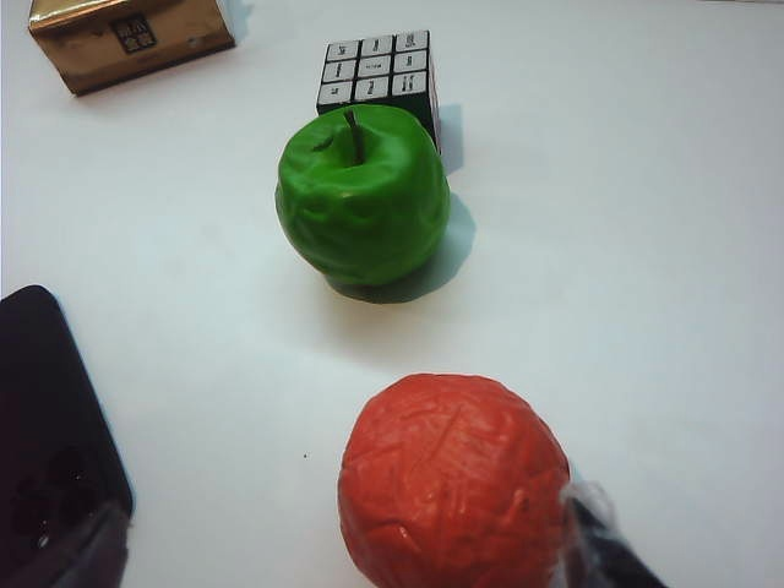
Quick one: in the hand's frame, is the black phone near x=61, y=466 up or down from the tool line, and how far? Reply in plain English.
The up/down move of the end effector in its own frame that lines it up with the black phone near x=61, y=466 is 4.2in down.

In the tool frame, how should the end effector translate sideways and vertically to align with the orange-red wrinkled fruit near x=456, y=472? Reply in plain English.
To line the gripper up with the orange-red wrinkled fruit near x=456, y=472 in its own frame, it should move 0.9in right and 1.4in down.

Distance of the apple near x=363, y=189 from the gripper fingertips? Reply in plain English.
From the end effector fingertips to the apple near x=363, y=189 it is 5.9in.

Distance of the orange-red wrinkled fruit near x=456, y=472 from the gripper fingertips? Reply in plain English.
From the end effector fingertips to the orange-red wrinkled fruit near x=456, y=472 it is 2.3in.

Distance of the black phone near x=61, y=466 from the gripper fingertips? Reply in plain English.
From the end effector fingertips to the black phone near x=61, y=466 it is 7.9in.

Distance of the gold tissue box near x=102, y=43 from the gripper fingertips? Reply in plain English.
From the end effector fingertips to the gold tissue box near x=102, y=43 it is 17.6in.

